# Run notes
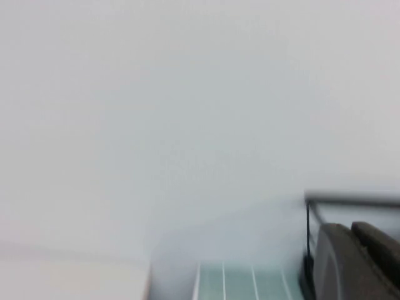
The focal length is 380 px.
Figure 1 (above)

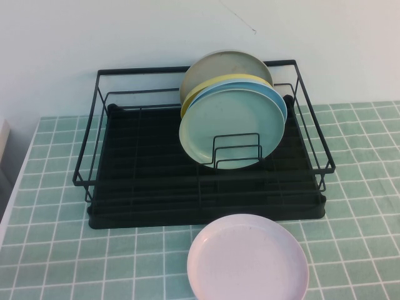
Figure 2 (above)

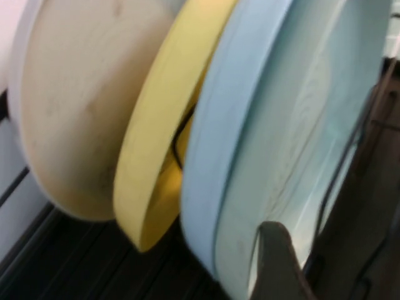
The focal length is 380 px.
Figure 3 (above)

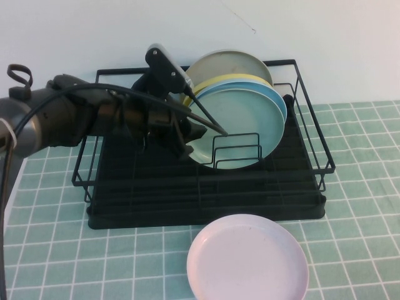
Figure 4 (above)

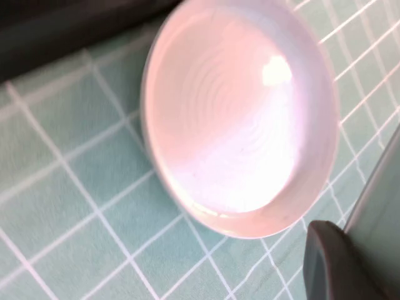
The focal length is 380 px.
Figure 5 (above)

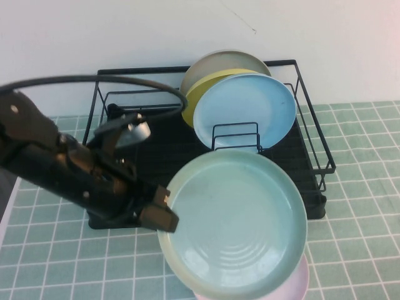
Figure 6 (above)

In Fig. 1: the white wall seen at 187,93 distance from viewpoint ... 526 millimeters
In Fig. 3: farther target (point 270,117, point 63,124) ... point 63,124
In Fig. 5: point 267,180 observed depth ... 321 millimeters
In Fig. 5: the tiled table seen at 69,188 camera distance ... 236 millimeters
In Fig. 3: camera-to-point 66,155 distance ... 193 millimeters
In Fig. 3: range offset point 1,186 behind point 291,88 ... 123 millimeters
